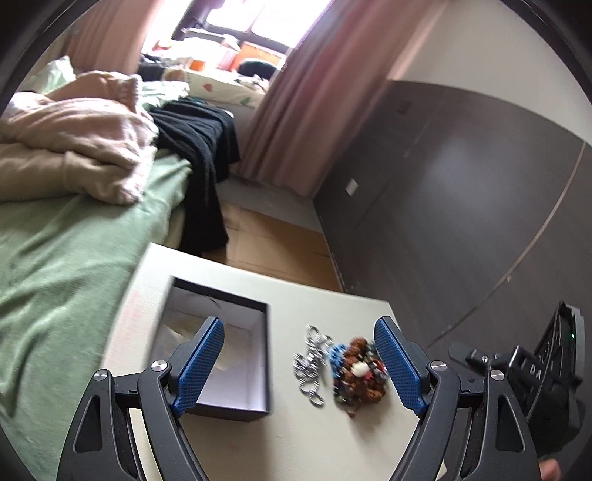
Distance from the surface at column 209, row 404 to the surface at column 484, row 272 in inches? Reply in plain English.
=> Close to 28.2 inches.
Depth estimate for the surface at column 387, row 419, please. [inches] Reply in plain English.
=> Somewhere near 9.0 inches.
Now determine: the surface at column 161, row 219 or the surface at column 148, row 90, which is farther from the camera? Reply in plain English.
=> The surface at column 148, row 90 is deeper.
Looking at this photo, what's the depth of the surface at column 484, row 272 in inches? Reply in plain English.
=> Approximately 19.7 inches.
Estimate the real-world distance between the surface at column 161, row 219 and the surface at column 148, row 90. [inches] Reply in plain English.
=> Close to 33.6 inches.
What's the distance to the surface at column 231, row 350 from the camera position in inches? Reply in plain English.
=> Its depth is about 8.7 inches.
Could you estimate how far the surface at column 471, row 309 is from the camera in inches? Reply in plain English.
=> Around 20.0 inches.
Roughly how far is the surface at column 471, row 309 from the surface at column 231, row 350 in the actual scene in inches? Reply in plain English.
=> Around 25.5 inches, point to point.
